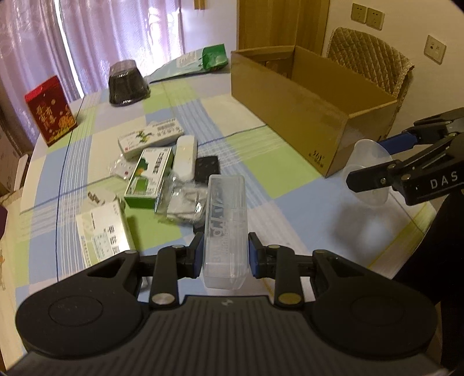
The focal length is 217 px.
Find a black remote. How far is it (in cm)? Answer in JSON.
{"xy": [206, 167], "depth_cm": 35.5}
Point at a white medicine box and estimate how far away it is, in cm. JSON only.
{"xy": [101, 231], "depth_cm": 24.3}
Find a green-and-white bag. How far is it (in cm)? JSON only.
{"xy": [197, 61], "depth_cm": 60.9}
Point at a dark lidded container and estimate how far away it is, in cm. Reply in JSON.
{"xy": [127, 84], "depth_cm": 50.2}
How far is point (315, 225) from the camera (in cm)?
29.7
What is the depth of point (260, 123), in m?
0.458
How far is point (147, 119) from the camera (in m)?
0.480
